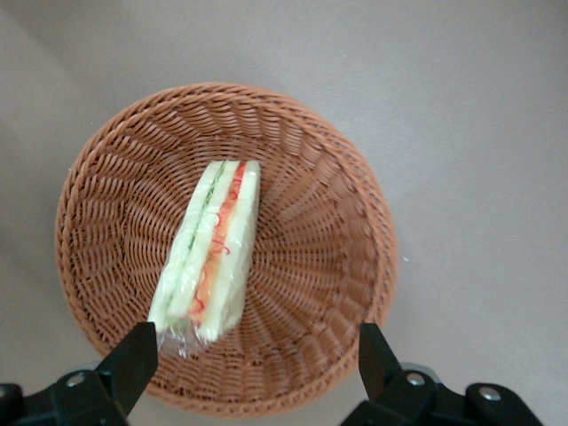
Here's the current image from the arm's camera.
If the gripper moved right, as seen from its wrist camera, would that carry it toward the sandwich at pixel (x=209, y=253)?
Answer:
no
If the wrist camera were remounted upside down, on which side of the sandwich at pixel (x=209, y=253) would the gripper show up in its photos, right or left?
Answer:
left
